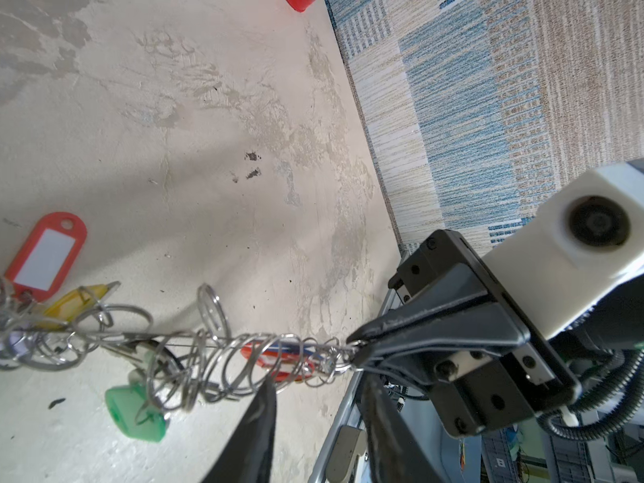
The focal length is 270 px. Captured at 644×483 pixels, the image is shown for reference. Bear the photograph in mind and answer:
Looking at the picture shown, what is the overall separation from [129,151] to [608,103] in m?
0.672

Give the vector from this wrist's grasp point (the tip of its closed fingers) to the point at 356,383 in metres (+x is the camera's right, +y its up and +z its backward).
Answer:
(0.050, -0.141, -0.296)

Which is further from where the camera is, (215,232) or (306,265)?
(306,265)

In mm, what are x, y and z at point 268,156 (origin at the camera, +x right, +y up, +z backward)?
(-63, 93, -312)

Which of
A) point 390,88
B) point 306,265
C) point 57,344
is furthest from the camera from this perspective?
point 390,88

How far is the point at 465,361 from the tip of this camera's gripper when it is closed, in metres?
0.095

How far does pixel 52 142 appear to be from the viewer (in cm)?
15.7

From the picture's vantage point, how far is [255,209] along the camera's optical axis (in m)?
0.284

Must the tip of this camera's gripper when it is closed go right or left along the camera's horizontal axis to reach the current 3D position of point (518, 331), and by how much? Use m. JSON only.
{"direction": "right", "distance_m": 0.096}

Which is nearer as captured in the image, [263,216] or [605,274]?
[605,274]

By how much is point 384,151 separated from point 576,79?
34.2 centimetres

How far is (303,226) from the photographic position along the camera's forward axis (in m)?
0.347

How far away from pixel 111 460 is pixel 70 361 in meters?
0.061

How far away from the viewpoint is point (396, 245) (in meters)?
0.637

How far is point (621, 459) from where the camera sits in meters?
0.578

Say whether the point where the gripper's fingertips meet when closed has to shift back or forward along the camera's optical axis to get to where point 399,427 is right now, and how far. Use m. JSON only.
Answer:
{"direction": "back", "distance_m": 0.023}

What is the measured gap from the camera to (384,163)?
2.131ft

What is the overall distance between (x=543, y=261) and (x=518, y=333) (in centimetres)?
3.6

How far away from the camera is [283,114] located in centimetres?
35.0

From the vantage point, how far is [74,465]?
148 mm

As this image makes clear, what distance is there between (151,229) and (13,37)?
12.3 cm

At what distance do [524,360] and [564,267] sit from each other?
5.0 cm

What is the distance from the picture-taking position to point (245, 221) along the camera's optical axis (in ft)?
0.889

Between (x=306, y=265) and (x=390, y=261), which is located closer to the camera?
(x=306, y=265)

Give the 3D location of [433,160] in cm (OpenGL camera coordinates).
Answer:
(24.7, 17.0, -59.7)

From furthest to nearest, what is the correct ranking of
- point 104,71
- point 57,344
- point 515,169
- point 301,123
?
point 515,169
point 301,123
point 104,71
point 57,344

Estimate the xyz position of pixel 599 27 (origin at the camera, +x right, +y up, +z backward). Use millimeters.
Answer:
(429, 309, -410)
